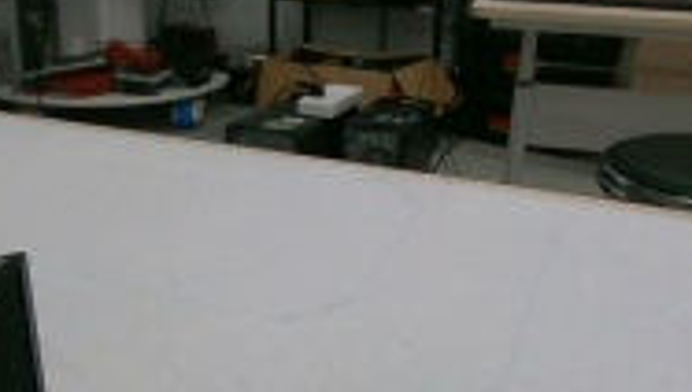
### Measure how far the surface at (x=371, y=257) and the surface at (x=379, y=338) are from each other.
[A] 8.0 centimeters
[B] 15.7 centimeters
A

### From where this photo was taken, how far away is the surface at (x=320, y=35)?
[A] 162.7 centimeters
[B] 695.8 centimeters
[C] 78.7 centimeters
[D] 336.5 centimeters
D

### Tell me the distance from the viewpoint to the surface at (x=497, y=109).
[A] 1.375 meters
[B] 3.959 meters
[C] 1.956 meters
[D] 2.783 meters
D

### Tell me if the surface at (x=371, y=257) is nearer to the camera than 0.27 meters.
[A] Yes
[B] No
B

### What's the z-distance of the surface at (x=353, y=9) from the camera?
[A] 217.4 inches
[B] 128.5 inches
B

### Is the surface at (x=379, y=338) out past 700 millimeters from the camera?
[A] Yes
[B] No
B

